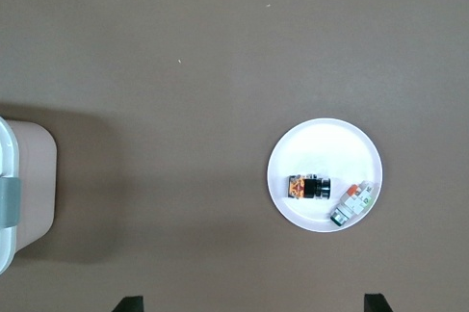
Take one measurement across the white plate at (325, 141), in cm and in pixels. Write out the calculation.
True size ≈ 18.5 cm
Edges: (267, 175), (381, 175)
Size in pixels = 381 − 267 = 114 px
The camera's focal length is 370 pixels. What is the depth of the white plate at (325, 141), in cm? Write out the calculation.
Depth = focal length × true size / size in pixels = 370 × 18.5 / 114 = 60.0 cm
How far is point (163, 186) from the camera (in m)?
0.624
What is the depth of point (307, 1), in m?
0.588
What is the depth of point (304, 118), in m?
0.608
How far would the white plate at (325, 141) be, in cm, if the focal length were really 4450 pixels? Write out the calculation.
Depth = focal length × true size / size in pixels = 4450 × 18.5 / 114 = 722.1 cm
